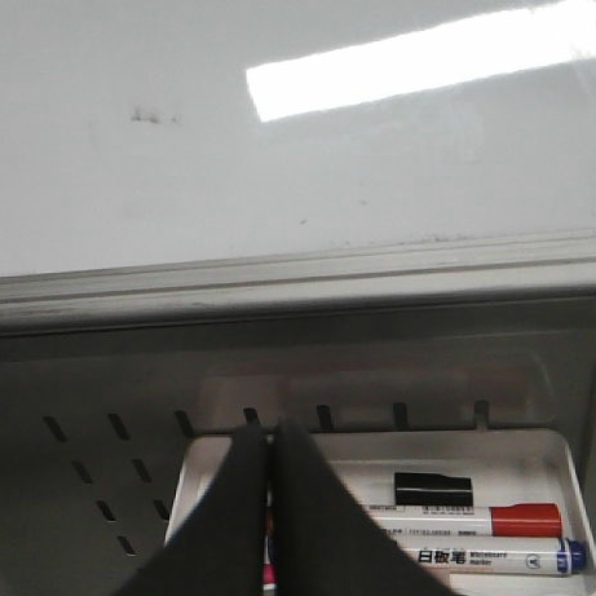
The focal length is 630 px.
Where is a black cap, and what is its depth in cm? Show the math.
Pixel: (432, 490)
Edges: (394, 488), (470, 490)
Apparent span = √((470 − 394)² + (490 − 488)²) = 76 px
True span ≈ 3.7 cm
Depth = focal length × true span ÷ apparent span = 630 × 3.7 ÷ 76 = 30.7 cm
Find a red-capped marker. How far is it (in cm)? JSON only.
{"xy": [500, 519], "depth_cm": 30.4}
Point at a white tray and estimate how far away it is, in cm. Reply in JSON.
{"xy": [372, 445], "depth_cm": 34.4}
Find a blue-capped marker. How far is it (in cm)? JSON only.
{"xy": [500, 559], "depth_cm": 29.2}
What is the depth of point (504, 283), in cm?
21.0
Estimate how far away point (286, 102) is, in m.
0.234
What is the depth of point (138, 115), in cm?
24.6
